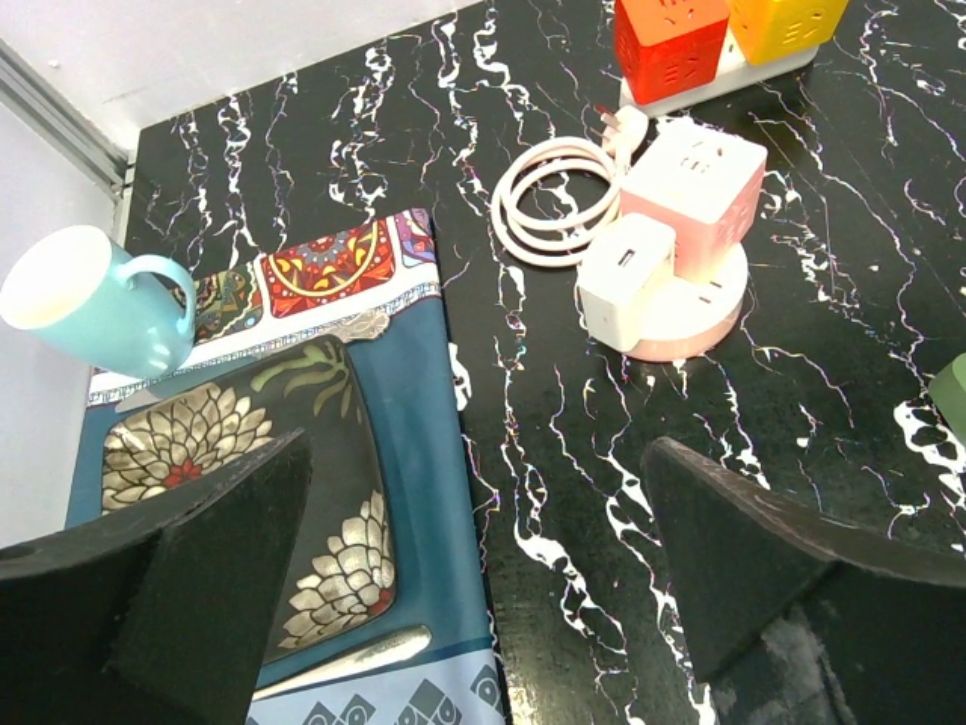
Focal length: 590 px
[request] If someone pokes the right side of the turquoise mug from the camera's perspective, does it slide closer or farther with respect to the white plug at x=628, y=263?
[reply] Farther.
[request] If sunlight bounced off a mirror at the turquoise mug and landed on the pink cube socket, which way in the frame would the reflected light travel, right or left?
[reply] Right.
